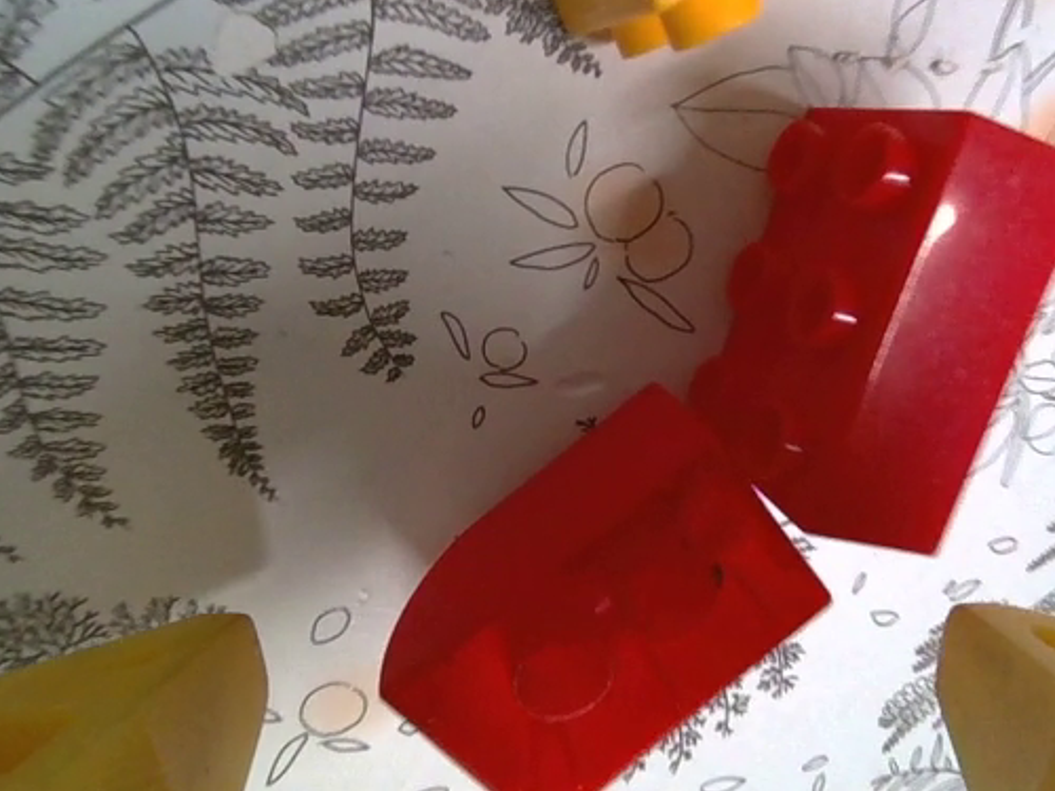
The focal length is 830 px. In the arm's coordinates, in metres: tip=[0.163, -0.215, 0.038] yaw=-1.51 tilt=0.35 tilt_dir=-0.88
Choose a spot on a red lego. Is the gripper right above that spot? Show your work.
Red lego: pixel (610, 608)
Going straight down, the gripper lands at: (592, 628)
Error right in the picture ≈ 0.002 m
Error up in the picture ≈ 0.002 m
Picture right, in the arm's axes = (cos(yaw), sin(yaw)) = (cos(-1.51), sin(-1.51)) = (0.061, -0.998)
Picture up, in the arm's axes = (-sin(yaw), cos(yaw)) = (0.998, 0.061)
Move = error right * picture right + error up * picture up = 0.002 * (0.061, -0.998) + 0.002 * (0.998, 0.061) = (0.002, -0.002) m
New position = tip + move = (0.163, -0.215) + (0.002, -0.002) = (0.165, -0.217) m
Length of the move = sqrt(0.002^2 + (-0.002)^2) = 0.003 m
Lined up (within 0.02 m)? 0.003 < 0.02, so yes
